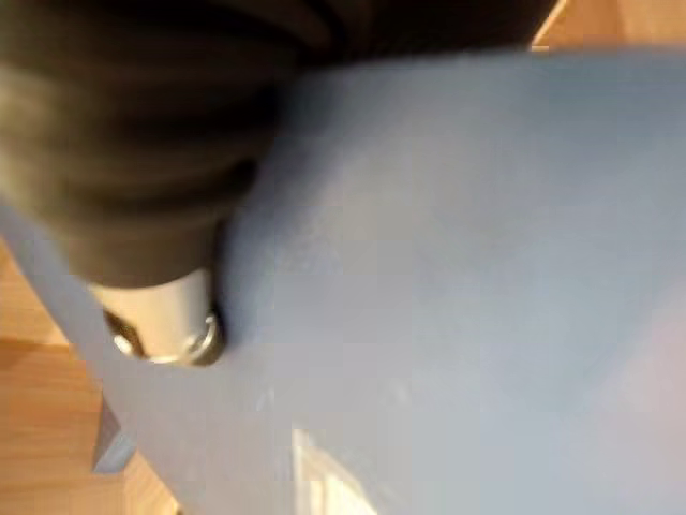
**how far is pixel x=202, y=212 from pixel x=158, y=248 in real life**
About 1.2cm.

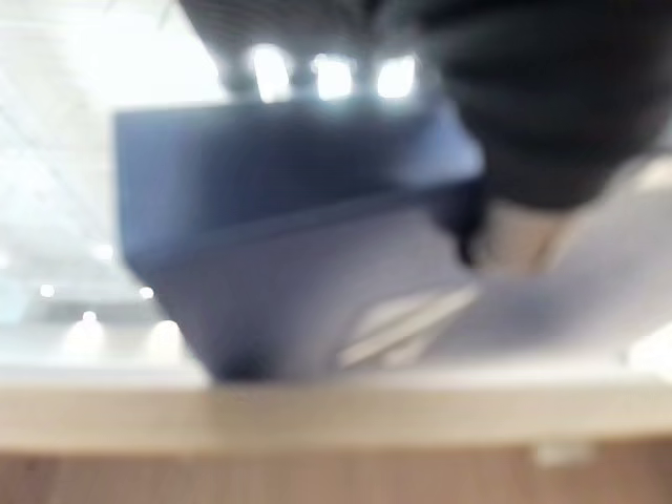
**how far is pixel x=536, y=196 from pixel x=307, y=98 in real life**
About 6.9cm.

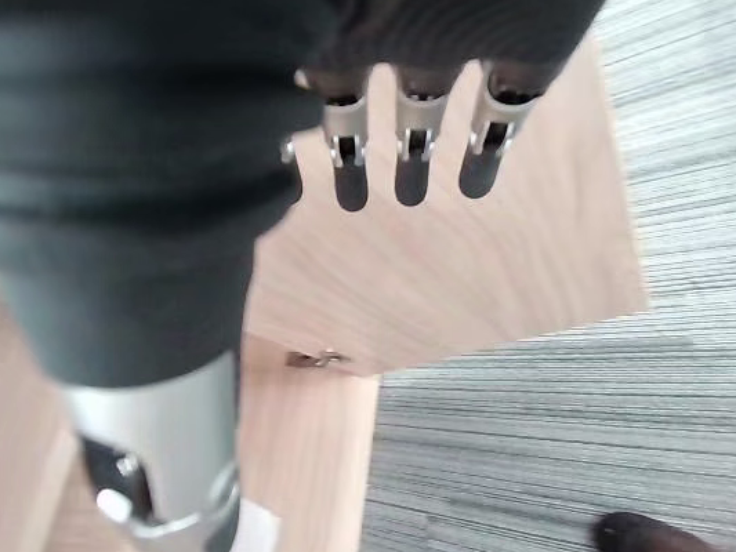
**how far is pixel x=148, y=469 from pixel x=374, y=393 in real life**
About 59.3cm.

